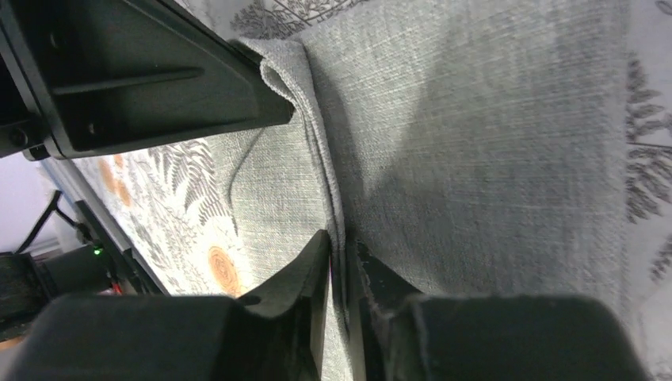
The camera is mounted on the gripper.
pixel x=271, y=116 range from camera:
0.135 meters.
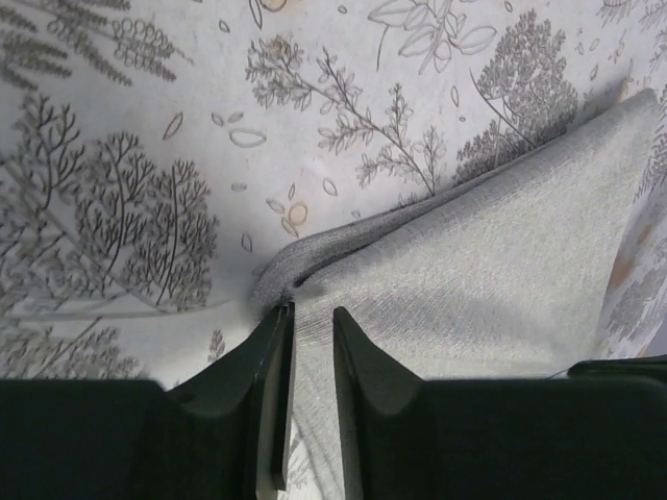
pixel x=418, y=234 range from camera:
0.185 meters.
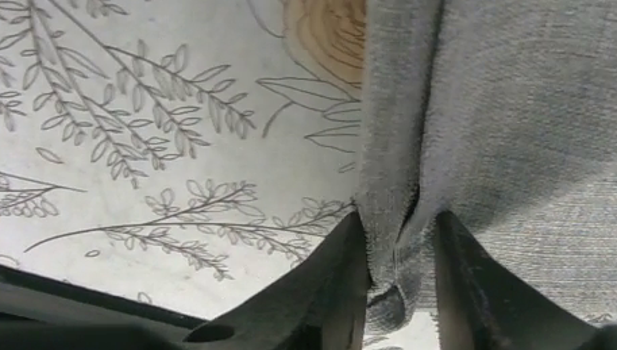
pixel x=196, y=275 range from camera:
0.169 meters.
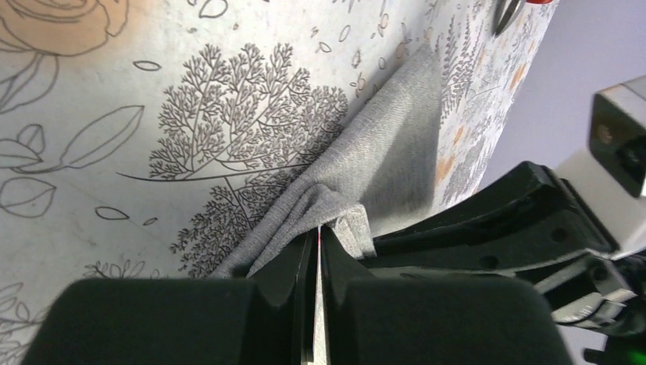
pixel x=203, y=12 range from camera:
0.081 meters.
